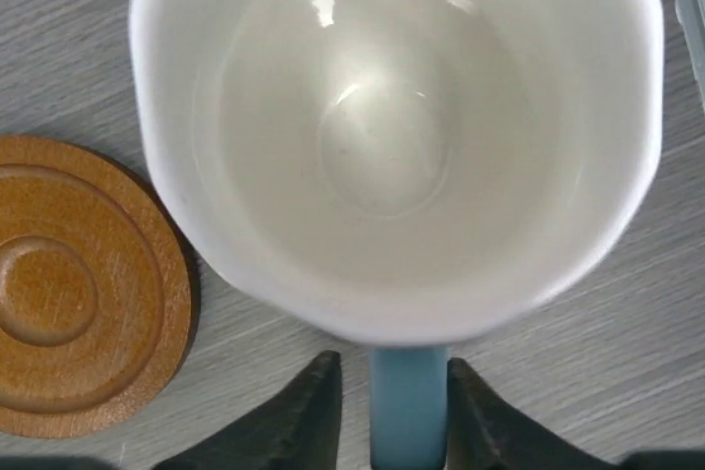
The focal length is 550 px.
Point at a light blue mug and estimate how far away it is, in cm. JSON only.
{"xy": [492, 157], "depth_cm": 10.5}
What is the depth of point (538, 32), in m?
0.090
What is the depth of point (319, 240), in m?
0.102
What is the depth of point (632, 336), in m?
0.218
